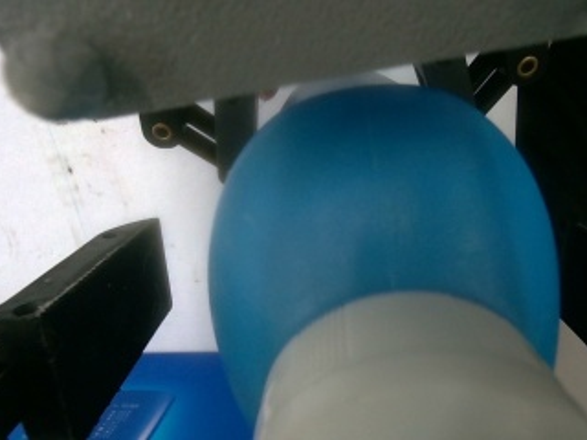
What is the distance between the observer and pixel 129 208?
28.7cm

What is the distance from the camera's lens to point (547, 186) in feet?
1.053

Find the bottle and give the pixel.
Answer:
[389,211]

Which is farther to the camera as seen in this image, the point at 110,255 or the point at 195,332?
the point at 195,332

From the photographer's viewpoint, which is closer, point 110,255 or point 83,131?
point 110,255

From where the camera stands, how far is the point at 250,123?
0.105 m

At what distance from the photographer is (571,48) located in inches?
12.95

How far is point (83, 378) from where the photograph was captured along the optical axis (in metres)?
0.070

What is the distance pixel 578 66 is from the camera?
0.325m

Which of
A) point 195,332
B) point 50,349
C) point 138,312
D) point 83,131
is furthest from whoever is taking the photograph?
point 195,332

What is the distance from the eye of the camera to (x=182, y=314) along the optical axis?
311mm

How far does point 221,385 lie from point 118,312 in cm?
22.4

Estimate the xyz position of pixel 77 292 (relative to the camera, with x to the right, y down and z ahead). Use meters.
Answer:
(-0.036, 0.012, 0.068)

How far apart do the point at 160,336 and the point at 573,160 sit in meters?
0.365

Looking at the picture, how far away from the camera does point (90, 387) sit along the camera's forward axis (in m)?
0.072

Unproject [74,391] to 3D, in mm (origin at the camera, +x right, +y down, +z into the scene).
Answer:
(-36, 28, 68)

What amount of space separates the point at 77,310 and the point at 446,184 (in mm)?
68

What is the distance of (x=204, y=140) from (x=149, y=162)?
178 mm
